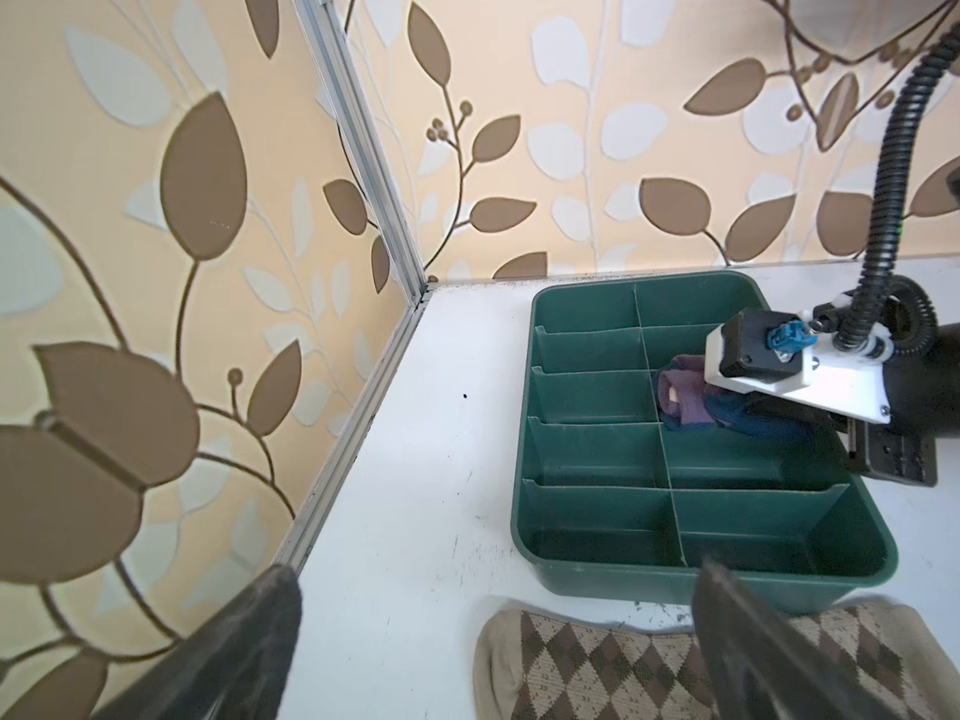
Q1. What's the distance to the green divided tray at (636, 498) from the camera position? Measure in millimeters. Roughly is fine. Leave out the unit.
A1. 322

Q2. Would you say the green divided tray at (636, 498) is left or right of the gripper?
A2. right

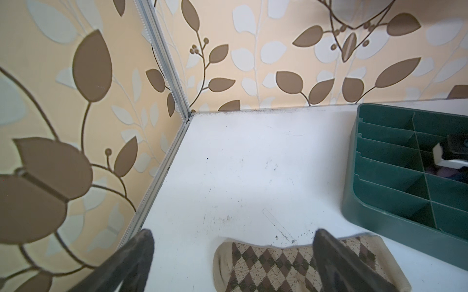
Q3. What's the distance to the green divided tray at (408, 204) from the camera position? Measure in millimeters. Roughly is fine. Leave out the unit.
A3. 299

Q4. Would you say the green divided tray at (408, 204) is left or right of the gripper?
A4. right

